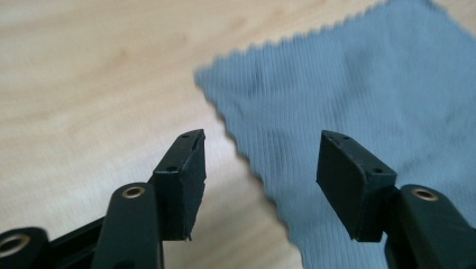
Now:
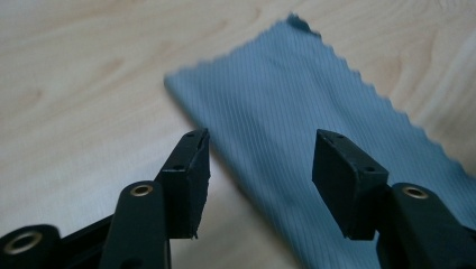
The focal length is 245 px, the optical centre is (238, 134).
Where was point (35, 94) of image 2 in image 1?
[181, 37]
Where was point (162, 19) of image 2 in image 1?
out of view
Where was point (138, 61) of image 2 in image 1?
[259, 20]
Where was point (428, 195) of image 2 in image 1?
on the gripper
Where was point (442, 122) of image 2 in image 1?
out of view
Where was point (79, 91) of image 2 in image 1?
[215, 38]
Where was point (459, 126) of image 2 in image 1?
out of view
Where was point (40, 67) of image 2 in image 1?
[181, 17]
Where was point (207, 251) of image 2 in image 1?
hidden
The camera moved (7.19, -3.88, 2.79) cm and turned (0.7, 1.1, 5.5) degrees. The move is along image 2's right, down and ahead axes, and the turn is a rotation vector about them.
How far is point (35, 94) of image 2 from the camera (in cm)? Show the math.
Same point in image 1: (181, 37)
Lens distortion: small
Without the rotation = (181, 37) rotated by (-0.7, -1.1, -5.5) degrees = (167, 46)
Disparity in x = 167 - 35 = 132 px
Pixels from centre = 167 - 238 = -71 px
Depth = (focal length · move right - pixels from centre · move ahead) / disparity = (245 · 7.19 - (-71) · 2.79) / 132 = (1761.55 - (-198.09)) / 132 = 1959.64 / 132 = 14.8 cm
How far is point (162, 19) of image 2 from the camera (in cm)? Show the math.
Same point in image 1: out of view, so can't triangulate
Estimated depth ≈ 18.6 cm
